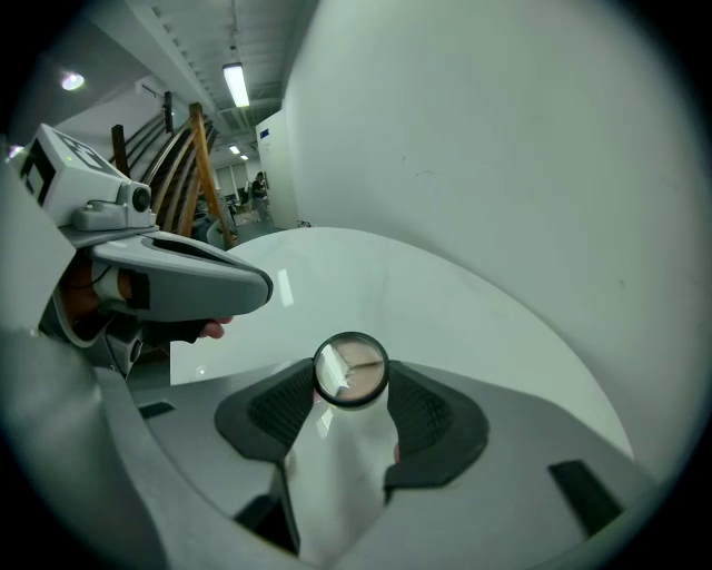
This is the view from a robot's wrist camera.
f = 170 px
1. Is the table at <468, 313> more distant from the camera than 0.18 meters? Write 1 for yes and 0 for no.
1
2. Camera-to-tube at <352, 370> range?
around 0.10 meters
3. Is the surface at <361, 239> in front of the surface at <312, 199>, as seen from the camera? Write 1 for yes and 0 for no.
1
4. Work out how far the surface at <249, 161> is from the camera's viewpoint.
around 3.51 meters
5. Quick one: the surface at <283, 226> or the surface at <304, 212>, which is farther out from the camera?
the surface at <283, 226>
